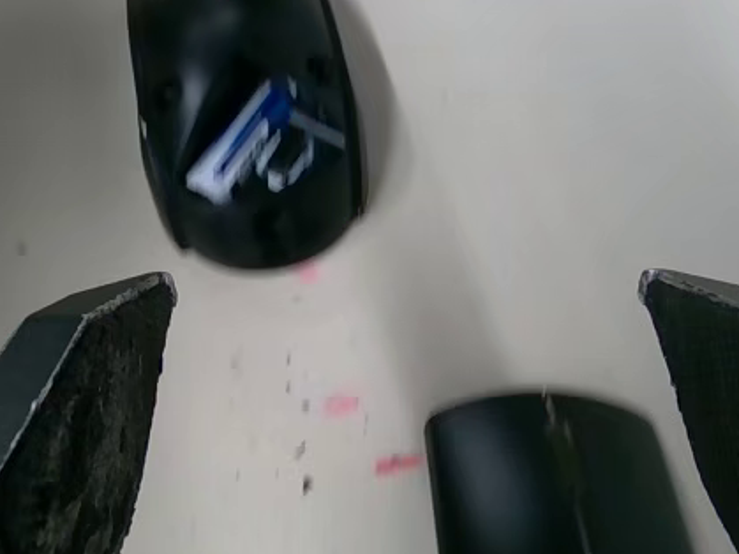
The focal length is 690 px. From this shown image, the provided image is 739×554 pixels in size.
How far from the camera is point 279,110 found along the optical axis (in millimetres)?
168

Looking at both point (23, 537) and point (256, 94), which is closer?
point (23, 537)

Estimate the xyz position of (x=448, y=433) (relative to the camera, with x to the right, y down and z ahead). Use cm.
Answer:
(1.8, 3.7, 16.5)

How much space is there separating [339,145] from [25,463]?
126 millimetres

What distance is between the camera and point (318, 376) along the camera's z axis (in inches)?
6.79

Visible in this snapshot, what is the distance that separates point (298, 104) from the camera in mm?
170

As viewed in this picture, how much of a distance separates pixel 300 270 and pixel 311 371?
0.03 m

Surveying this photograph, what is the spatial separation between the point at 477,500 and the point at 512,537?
0.01m

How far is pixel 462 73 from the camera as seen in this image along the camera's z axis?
0.21m

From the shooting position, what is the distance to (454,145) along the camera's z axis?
0.654 ft

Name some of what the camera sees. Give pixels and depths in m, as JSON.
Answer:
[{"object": "cover", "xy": [563, 540], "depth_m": 0.146}, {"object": "blue-and-white battery", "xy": [249, 145], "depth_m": 0.166}]

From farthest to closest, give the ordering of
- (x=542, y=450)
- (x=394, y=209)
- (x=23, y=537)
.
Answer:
(x=394, y=209)
(x=542, y=450)
(x=23, y=537)

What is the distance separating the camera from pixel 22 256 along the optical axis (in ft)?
0.58

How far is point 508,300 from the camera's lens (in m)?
0.18

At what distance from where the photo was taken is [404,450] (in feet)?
0.55

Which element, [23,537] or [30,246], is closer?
[23,537]

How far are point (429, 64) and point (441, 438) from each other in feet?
0.37

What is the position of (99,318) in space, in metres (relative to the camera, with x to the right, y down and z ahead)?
(-0.029, 0.004, 0.073)
